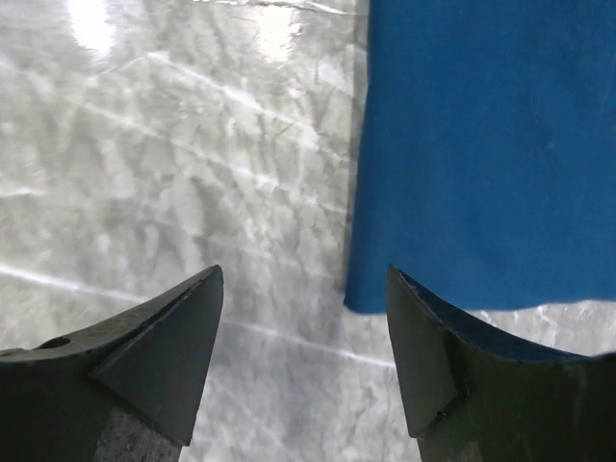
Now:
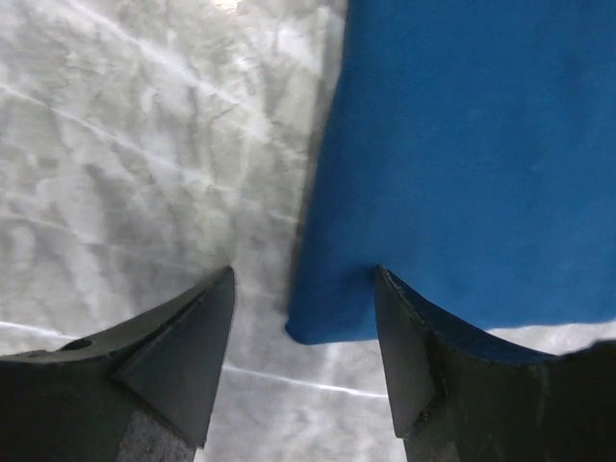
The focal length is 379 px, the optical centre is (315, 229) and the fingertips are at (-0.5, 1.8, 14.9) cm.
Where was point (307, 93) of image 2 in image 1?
[344, 109]
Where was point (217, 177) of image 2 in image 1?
[281, 180]
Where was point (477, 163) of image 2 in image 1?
[495, 147]
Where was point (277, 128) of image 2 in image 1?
[324, 138]
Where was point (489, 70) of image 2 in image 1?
[491, 70]
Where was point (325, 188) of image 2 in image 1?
[365, 180]
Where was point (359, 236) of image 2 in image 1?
[398, 218]
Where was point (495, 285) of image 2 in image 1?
[532, 256]
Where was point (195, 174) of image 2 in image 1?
[265, 179]
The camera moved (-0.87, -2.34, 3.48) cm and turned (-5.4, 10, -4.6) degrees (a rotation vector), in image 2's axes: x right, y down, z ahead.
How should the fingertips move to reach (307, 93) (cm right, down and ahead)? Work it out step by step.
Match in image 1: (344, 109)
Lens distortion: small
Corrected for the turn = (344, 109) rotated by (5.4, -10, 4.6) degrees = (289, 69)
Disparity in y = 69 − 93 = -24 px
Pixels from centre = 69 − 229 = -160 px
Depth = (focal length × move down − pixels from centre × move ahead) / disparity = (379 × (-2.34) − (-160) × 3.48) / (-24) = (-886.86 − (-556.8)) / (-24) = -330.06 / (-24) = 13.8 cm
Right of the camera = (x − centre x) × depth / focal length = (307 − 315) × 13.8 / 379 = -0.3 cm
Down from the camera = (y − centre y) × depth / focal length = (93 − 229) × 13.8 / 379 = -5.0 cm
Offset = (right, down, depth) − fingertips = (-0.3, -5.0, 13.8) − (-0.5, 1.8, 14.9) = (0.2, -6.8, -1.1) cm
Between the fingers? no
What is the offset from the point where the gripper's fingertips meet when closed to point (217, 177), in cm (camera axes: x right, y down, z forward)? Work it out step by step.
Match in image 1: (281, 180)
Lens distortion: small
Corrected for the turn = (281, 180) rotated by (5.4, -10, 4.6) degrees = (217, 135)
Disparity in y = 135 − 177 = -42 px
Pixels from centre = 135 − 229 = -94 px
Depth = (focal length × move down − pixels from centre × move ahead) / disparity = (379 × (-2.34) − (-94) × 3.48) / (-42) = (-886.86 − (-327.12)) / (-42) = -559.74 / (-42) = 13.3 cm
Right of the camera = (x − centre x) × depth / focal length = (217 − 315) × 13.3 / 379 = -3.4 cm
Down from the camera = (y − centre y) × depth / focal length = (177 − 229) × 13.3 / 379 = -1.8 cm
Offset = (right, down, depth) − fingertips = (-3.4, -1.8, 13.3) − (-0.5, 1.8, 14.9) = (-2.9, -3.6, -1.6) cm
Between the fingers? no
